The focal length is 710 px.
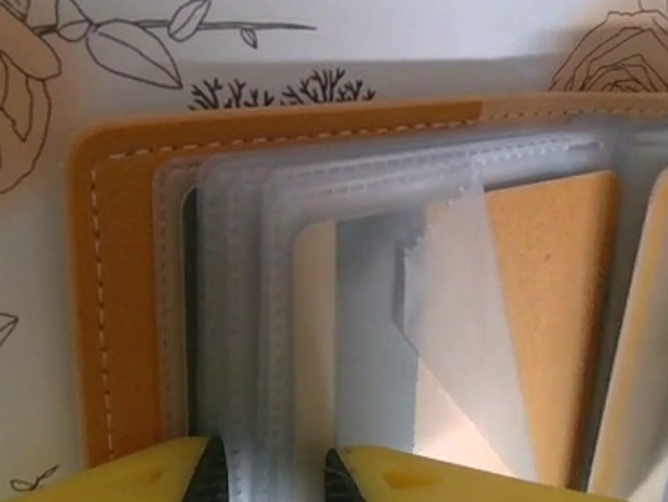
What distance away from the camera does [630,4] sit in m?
0.114

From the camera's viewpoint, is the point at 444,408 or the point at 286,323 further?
the point at 444,408

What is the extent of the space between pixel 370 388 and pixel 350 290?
0.049ft

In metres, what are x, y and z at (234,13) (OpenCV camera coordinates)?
(-0.012, -0.029, 0.083)

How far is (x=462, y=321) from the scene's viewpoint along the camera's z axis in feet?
0.331

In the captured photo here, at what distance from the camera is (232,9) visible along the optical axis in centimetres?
8.2

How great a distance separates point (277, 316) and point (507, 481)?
0.030 meters

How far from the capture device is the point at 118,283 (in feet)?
0.279

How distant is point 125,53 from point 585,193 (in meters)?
0.071

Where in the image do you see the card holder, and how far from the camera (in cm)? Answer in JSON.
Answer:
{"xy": [120, 301], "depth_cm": 8.6}

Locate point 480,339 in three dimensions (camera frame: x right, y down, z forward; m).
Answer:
(0.021, 0.013, 0.105)

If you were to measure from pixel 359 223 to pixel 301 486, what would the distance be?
35 mm

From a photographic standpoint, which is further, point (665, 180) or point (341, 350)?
point (665, 180)

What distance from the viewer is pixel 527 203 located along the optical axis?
10.3 cm

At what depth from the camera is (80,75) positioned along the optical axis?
0.077 metres

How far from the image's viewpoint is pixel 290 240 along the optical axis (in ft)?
0.260

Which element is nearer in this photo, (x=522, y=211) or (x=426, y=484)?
(x=426, y=484)

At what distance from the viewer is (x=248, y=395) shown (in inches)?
3.44
